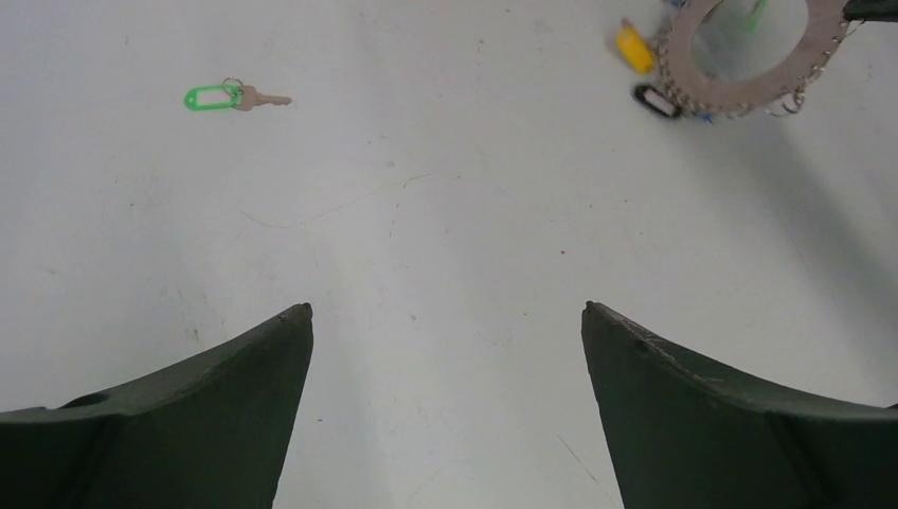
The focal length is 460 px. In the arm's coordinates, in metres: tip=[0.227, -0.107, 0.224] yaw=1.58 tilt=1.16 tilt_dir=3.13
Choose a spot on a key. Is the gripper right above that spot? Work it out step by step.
Key: pixel (253, 100)
Spot straight below the gripper: (440, 359)
Gap right in the picture ≈ -0.171 m
Gap up in the picture ≈ 0.230 m
Picture right, in the arm's axes = (cos(yaw), sin(yaw)) = (cos(1.58), sin(1.58)) = (-0.009, 1.000)
Picture up, in the arm's axes = (-sin(yaw), cos(yaw)) = (-1.000, -0.009)
Move = gap right × picture right + gap up × picture up = -0.171 × (-0.009, 1.000) + 0.230 × (-1.000, -0.009) = (-0.228, -0.173) m
New position = tip + move = (0.227, -0.107) + (-0.228, -0.173) = (-0.001, -0.280) m
Distance to move = √((-0.228)² + (-0.173)²) = 0.286 m
Lined up (within 0.02 m)? 0.286 ≥ 0.02, so no
